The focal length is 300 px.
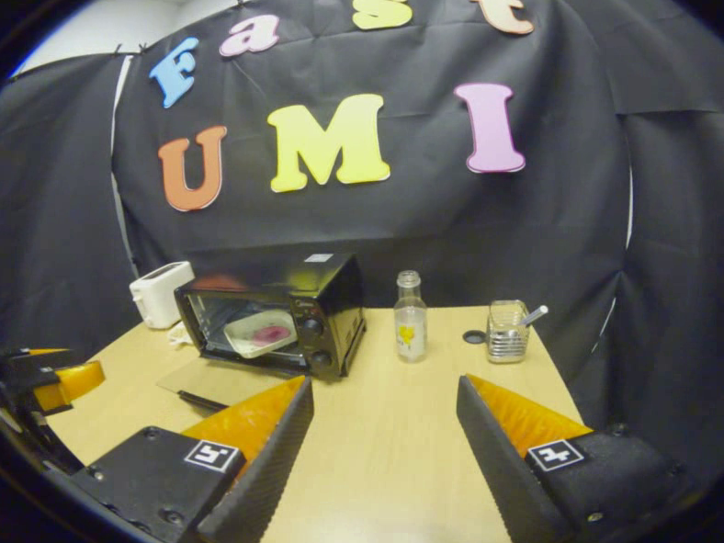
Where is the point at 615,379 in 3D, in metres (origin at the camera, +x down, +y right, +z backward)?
(0.414, 0.825, -0.621)

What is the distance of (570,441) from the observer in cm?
6.1

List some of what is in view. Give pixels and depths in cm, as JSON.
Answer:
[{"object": "plate", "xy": [250, 331], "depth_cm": 57.0}, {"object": "oven", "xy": [332, 298], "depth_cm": 47.7}]

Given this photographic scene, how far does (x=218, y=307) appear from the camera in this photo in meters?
0.611

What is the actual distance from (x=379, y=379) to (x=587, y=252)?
0.692 m

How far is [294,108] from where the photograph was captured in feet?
2.291

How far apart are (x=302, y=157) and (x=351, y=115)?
190 millimetres

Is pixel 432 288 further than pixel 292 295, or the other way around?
pixel 432 288

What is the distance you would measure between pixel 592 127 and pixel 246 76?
104.7 cm

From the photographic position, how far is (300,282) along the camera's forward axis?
0.489 m

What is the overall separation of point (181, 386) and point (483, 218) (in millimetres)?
840

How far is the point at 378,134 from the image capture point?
27.04 inches

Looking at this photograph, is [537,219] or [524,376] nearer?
[524,376]

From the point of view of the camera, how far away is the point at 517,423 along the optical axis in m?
0.089

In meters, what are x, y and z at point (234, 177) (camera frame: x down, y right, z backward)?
(-0.324, -0.395, -0.797)

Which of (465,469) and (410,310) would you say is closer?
(465,469)

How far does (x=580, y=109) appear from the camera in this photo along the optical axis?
0.517 metres

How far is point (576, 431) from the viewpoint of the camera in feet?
0.235
